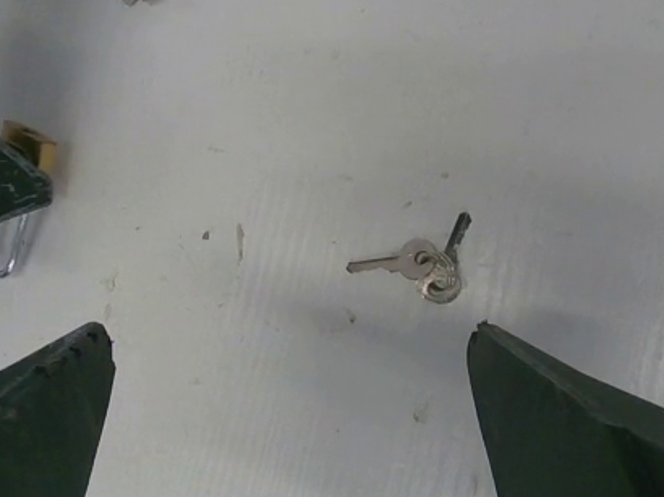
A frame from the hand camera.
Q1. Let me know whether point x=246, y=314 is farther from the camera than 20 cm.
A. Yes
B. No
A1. A

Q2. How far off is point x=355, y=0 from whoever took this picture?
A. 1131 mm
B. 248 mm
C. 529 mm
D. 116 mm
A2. B

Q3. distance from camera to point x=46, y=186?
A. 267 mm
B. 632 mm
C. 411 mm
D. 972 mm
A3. A

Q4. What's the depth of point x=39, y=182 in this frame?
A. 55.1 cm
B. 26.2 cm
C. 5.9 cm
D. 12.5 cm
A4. B

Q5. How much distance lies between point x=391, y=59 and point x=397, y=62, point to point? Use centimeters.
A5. 0.3 cm.

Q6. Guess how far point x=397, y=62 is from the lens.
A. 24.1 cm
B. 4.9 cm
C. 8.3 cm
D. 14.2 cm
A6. A

